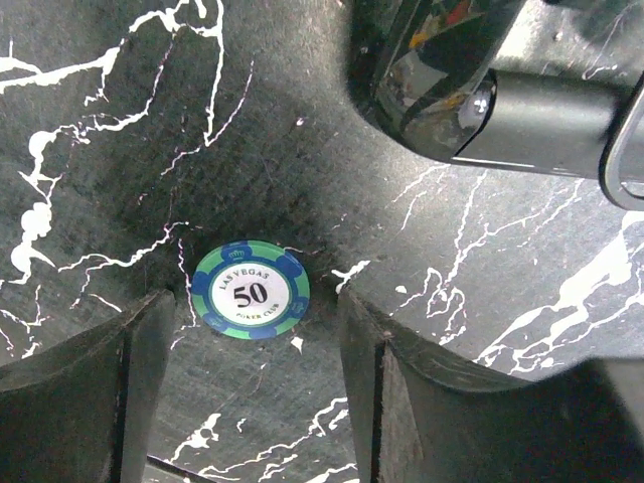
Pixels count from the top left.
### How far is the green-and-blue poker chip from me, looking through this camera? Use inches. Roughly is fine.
Approximately 6 in

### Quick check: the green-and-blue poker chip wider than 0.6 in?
Yep

